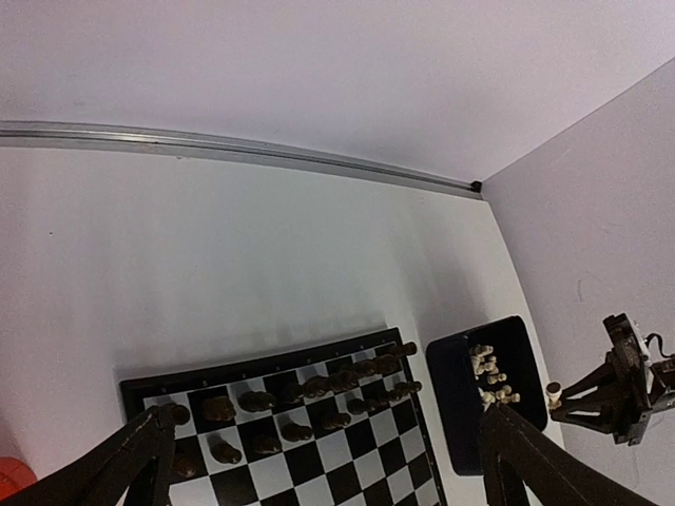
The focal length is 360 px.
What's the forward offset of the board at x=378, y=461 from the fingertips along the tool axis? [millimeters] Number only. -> 117
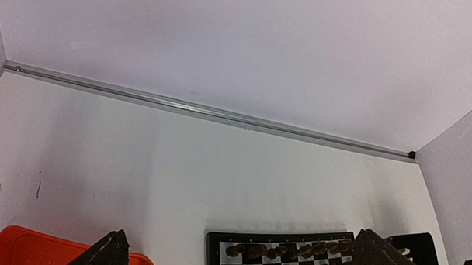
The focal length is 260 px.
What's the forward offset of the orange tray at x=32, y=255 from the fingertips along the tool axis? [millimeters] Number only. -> 63
